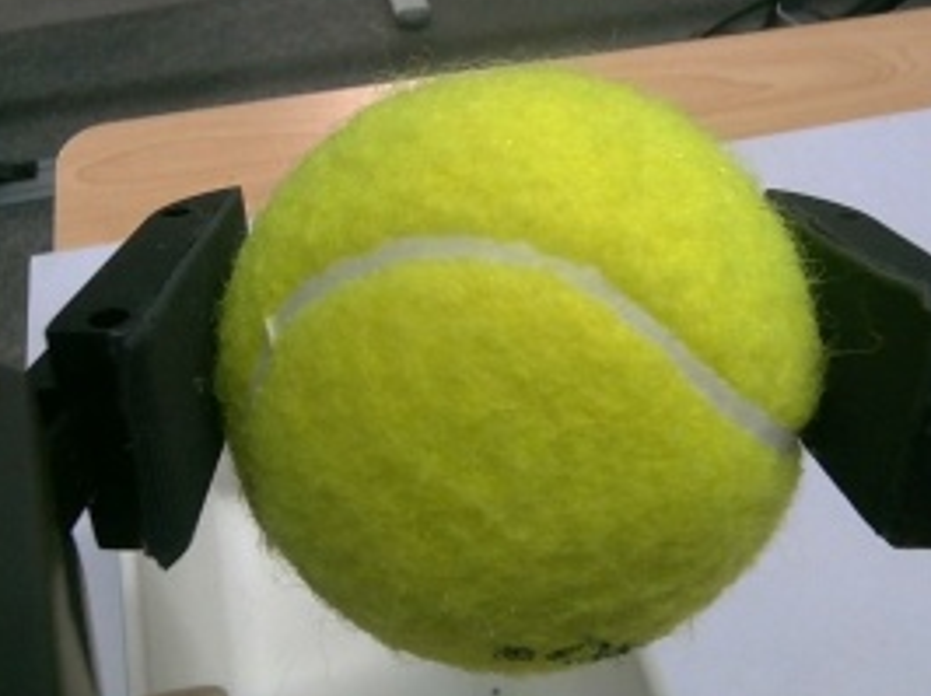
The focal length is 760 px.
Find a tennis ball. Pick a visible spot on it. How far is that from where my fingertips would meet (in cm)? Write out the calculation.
Where the fingertips would meet: at (484, 275), depth: about 10.8 cm
Tennis ball: at (516, 361), depth: about 7.2 cm
Ahead = object depth - fingertip depth = 7.2 - 10.8 = -3.6 cm
Right of the fingertips: about 0.1 cm
Down from the fingertips: about 1.0 cm
Total distance = sqrt(ahead^2 + right^2 + down^2) = sqrt((-3.6)^2 + 0.1^2 + 1.0^2) = 3.7 cm
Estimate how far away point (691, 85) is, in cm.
42.2
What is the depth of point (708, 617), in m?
0.240
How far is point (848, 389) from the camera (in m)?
0.090
